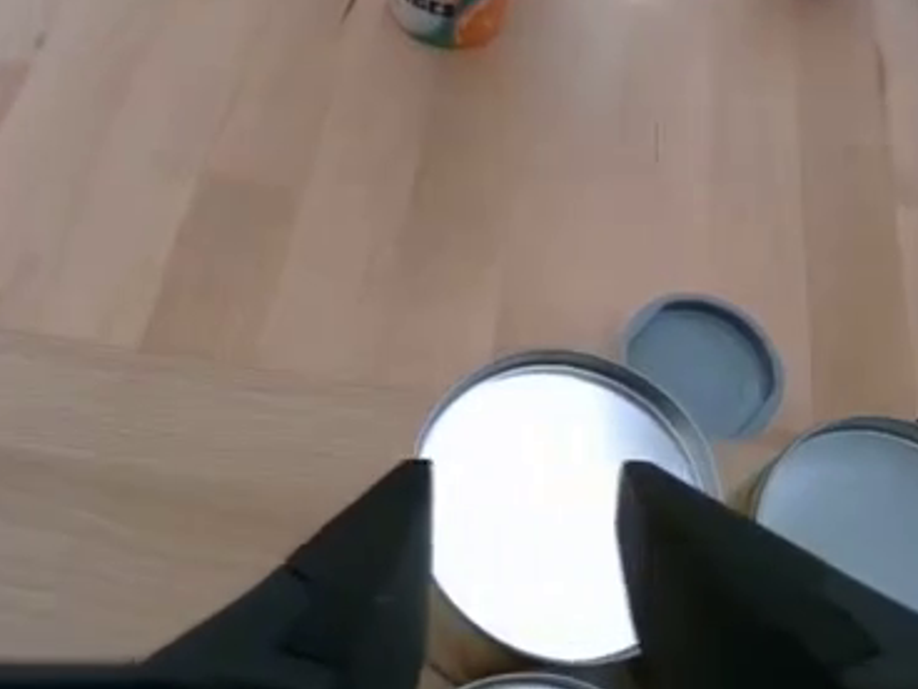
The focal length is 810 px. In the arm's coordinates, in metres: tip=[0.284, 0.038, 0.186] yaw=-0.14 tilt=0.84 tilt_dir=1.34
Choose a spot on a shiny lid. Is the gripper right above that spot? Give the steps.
Shiny lid: at (545, 505)
Where the gripper would land: (475, 577)
Gap right in the image ≈ 0.016 m
Gap up in the image ≈ 0.015 m
Image right, in the arm's axes = (cos(yaw), sin(yaw)) = (cos(-0.14), sin(-0.14)) = (0.990, -0.140)
Image up, in the arm's axes = (-sin(yaw), cos(yaw)) = (0.140, 0.990)
Move = gap right × image right + gap up × image up = 0.016 × (0.990, -0.140) + 0.015 × (0.140, 0.990) = (0.018, 0.013) m
New position = tip + move = (0.284, 0.038) + (0.018, 0.013) = (0.302, 0.051) m
Length of the move = √(0.018² + 0.013²) = 0.022 m
Lined up (within 0.02 m)? 0.022 ≥ 0.02, so no
